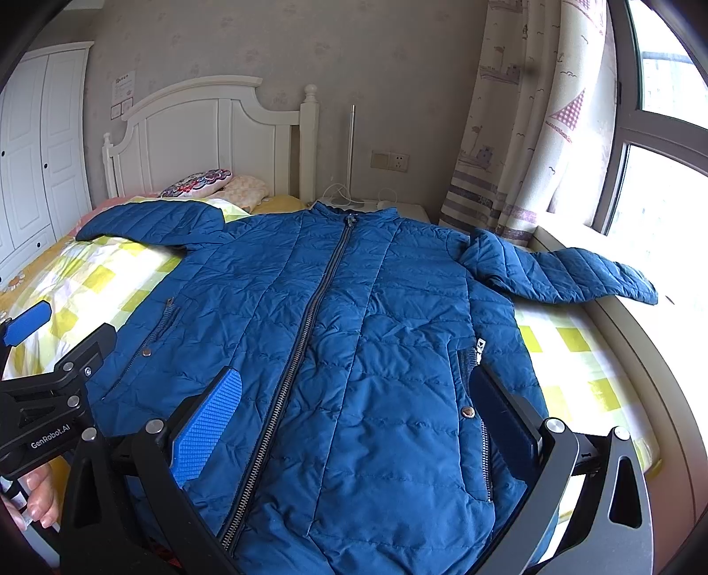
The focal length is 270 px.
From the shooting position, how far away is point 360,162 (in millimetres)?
1185

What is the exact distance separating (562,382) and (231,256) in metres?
0.529

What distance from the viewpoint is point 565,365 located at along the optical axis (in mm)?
280

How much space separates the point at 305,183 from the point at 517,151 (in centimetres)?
94.4

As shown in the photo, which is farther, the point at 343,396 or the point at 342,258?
the point at 342,258

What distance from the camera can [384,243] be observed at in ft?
1.598

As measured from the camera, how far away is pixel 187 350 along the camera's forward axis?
24.3 centimetres

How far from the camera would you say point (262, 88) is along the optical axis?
0.972 meters

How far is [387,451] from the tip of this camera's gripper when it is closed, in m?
0.095

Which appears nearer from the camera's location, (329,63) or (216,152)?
(329,63)

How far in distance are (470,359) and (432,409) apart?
0.084 m

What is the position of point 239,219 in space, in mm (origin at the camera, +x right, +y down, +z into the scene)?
(-265, -162, 557)

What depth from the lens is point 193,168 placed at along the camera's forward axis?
1167 mm

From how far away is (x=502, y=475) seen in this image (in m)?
0.156

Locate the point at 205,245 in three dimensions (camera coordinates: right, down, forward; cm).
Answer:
(-27.3, -8.3, 43.1)

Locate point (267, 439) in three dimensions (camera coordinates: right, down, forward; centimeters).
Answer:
(-7.0, 11.5, 18.2)

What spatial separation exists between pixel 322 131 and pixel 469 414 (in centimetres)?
126.5

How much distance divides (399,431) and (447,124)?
50.72 inches

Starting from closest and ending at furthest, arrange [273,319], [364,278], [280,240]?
1. [273,319]
2. [364,278]
3. [280,240]

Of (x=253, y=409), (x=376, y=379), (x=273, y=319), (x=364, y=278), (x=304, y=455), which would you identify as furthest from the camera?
(x=364, y=278)

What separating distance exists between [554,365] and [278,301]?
367 millimetres

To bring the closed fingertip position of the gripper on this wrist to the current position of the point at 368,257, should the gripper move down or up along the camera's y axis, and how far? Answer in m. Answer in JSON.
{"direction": "up", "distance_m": 0.093}

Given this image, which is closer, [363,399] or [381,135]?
[363,399]

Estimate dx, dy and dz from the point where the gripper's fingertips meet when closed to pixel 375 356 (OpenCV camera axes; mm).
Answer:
(17, 28, 136)

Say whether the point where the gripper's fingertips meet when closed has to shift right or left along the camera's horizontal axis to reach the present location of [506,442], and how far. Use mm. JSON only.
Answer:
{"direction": "right", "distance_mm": 48}

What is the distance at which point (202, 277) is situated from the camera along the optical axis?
1.179 feet

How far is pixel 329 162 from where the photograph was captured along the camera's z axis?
1.193 metres
